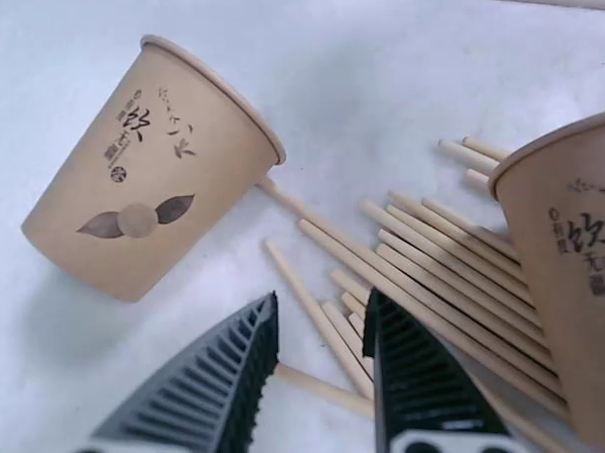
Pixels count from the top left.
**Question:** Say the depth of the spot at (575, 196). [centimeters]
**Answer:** 11.5cm.

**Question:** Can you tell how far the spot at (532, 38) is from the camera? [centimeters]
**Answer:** 19.9cm.

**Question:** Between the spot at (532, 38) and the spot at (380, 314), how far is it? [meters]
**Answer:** 0.154m.

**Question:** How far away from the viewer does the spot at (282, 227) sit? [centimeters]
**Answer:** 18.1cm.

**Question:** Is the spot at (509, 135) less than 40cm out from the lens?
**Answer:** Yes.

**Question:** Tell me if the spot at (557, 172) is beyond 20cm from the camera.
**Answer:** No.

